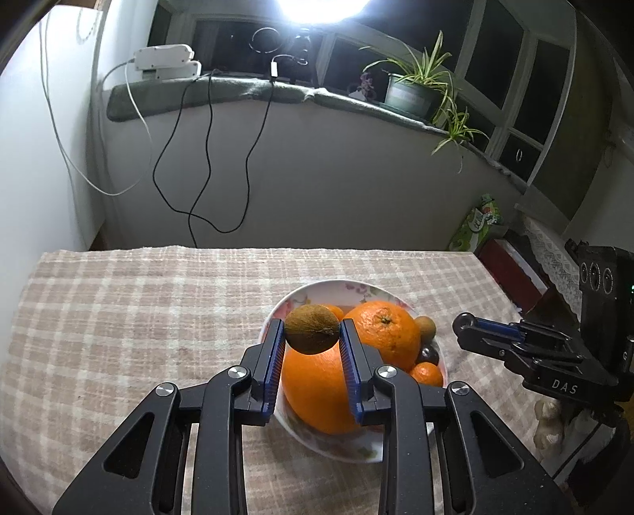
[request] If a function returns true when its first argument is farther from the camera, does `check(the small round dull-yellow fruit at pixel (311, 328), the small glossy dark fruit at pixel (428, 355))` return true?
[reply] no
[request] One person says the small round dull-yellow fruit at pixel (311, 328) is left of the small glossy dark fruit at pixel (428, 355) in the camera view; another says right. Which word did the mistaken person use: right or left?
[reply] right
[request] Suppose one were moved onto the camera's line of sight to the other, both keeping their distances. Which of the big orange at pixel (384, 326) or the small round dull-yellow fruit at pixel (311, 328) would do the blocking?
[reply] the small round dull-yellow fruit
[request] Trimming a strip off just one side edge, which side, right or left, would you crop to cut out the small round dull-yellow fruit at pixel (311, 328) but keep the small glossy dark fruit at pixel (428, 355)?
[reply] left
